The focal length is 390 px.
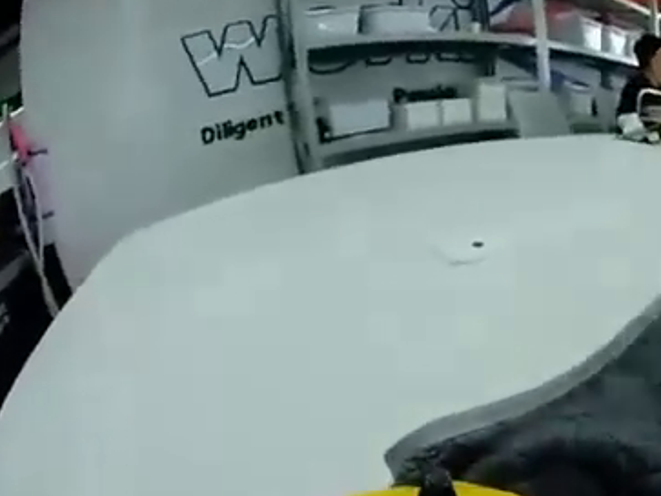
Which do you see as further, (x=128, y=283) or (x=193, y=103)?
(x=193, y=103)

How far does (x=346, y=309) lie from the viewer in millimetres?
253

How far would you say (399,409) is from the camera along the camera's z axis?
0.156 metres

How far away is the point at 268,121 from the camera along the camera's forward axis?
2.381 m

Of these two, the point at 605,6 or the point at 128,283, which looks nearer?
the point at 128,283

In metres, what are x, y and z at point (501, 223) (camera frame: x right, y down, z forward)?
(0.160, -0.027, 0.342)

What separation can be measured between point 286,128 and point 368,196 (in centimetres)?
203.3

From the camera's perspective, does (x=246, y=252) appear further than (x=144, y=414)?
Yes

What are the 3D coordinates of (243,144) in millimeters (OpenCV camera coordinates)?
(-579, -660, 2382)

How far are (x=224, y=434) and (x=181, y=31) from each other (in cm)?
257.4

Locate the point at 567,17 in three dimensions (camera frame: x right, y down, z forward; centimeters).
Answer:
(162.8, -192.2, 221.4)

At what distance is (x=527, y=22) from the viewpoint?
2.453 m

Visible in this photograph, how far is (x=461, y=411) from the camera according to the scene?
14.3cm

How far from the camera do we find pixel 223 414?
0.600 feet

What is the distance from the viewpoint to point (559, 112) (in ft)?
5.229

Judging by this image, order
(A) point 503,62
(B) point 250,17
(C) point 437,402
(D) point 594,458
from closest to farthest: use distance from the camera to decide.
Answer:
(D) point 594,458 < (C) point 437,402 < (B) point 250,17 < (A) point 503,62

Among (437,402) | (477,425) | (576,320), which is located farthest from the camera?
(576,320)

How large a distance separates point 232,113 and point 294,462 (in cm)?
244.7

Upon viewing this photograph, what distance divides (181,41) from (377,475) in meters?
2.607

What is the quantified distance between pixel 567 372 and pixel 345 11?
2367 millimetres

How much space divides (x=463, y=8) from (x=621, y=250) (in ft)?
9.858

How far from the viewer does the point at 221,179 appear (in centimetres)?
239.5

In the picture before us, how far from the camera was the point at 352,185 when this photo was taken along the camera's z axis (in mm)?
642
